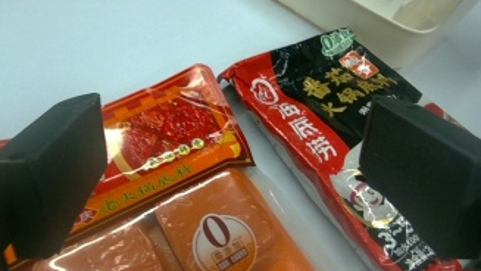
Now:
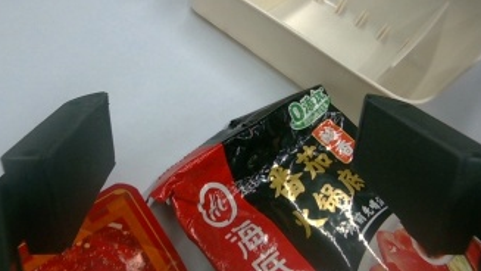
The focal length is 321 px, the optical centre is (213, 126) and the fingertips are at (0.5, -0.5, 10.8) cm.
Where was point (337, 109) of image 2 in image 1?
[360, 44]
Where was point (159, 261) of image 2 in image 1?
[221, 119]
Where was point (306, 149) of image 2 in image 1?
[333, 70]
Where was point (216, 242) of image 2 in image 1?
[263, 109]
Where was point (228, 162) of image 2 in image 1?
[273, 67]
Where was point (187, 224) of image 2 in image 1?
[244, 95]
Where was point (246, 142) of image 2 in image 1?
[287, 56]
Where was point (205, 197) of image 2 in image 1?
[256, 86]
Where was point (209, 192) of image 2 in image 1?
[258, 84]
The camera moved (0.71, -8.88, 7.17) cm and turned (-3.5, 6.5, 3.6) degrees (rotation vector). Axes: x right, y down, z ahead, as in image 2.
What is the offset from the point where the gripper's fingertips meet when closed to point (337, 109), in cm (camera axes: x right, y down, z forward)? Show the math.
In image 1: (360, 44)
Lens distortion: small
With the camera's turn undone = (360, 44) rotated by (3.5, -6.5, -3.6) degrees = (314, 19)
Parallax in y = 19 - 109 = -90 px
Pixels from centre = 19 - 126 = -107 px
Depth = (focal length * move down - pixels from centre * move ahead) / parallax = (321 * (-8.88) - (-107) * 7.17) / (-90) = (-2850.48 - (-767.19)) / (-90) = -2083.29 / (-90) = 23.1 cm
Right of the camera = (x - centre x) * depth / focal length = (337 - 213) * 23.1 / 321 = 8.9 cm
Down from the camera = (y - centre y) * depth / focal length = (109 - 126) * 23.1 / 321 = -1.2 cm
Offset = (right, down, depth) - fingertips = (8.9, -1.2, 23.1) - (0.5, -0.5, 10.8) = (8.4, -0.7, 12.3) cm
Would closing now pinch that exact spot? no
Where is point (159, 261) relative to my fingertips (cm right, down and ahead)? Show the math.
In image 1: (221, 119)
Lens distortion: small
With the camera's turn undone = (221, 119) rotated by (3.5, -6.5, -3.6) degrees = (183, 100)
Parallax in y = 100 - 261 = -161 px
Pixels from centre = 100 - 126 = -26 px
Depth = (focal length * move down - pixels from centre * move ahead) / parallax = (321 * (-8.88) - (-26) * 7.17) / (-161) = (-2850.48 - (-186.42)) / (-161) = -2664.06 / (-161) = 16.5 cm
Right of the camera = (x - centre x) * depth / focal length = (159 - 213) * 16.5 / 321 = -2.8 cm
Down from the camera = (y - centre y) * depth / focal length = (261 - 126) * 16.5 / 321 = 6.9 cm
Offset = (right, down, depth) - fingertips = (-2.8, 6.9, 16.5) - (0.5, -0.5, 10.8) = (-3.3, 7.4, 5.7) cm
Would closing now pinch that exact spot? no
